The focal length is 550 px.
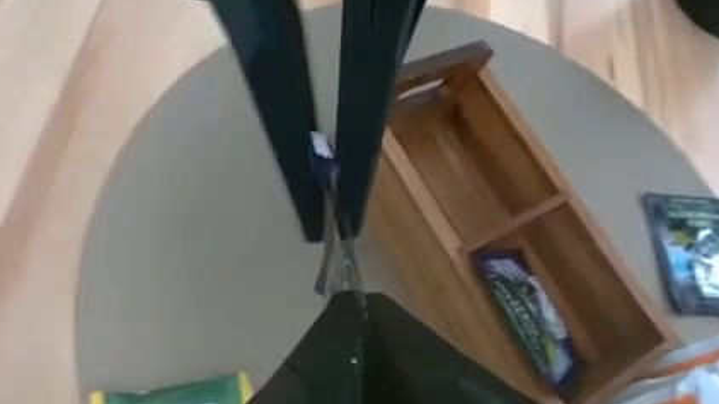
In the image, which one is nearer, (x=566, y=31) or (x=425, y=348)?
(x=425, y=348)

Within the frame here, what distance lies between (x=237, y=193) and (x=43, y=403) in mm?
124

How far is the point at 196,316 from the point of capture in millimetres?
237

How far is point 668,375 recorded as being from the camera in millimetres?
218

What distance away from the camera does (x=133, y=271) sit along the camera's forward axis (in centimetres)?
23.7

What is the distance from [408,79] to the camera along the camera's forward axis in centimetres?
25.3

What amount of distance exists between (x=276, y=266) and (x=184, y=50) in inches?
5.18

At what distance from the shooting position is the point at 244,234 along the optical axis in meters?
0.26

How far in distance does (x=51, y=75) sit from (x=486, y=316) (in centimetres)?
23.6

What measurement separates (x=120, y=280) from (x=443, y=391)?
20.3cm

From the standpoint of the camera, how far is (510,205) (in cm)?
29.3

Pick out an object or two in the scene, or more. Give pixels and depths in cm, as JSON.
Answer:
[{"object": "wooden tray", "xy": [539, 229], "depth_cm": 27.4}, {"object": "dark packet", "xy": [520, 309], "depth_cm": 22.8}]

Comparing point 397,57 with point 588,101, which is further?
point 588,101

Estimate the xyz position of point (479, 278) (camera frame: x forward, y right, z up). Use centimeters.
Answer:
(23.0, 4.8, -3.1)

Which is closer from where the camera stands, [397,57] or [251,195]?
[397,57]

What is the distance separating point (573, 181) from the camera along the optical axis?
1.106ft

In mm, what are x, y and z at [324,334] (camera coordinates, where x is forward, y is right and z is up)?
(83, -5, -20)

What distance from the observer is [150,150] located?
0.866ft
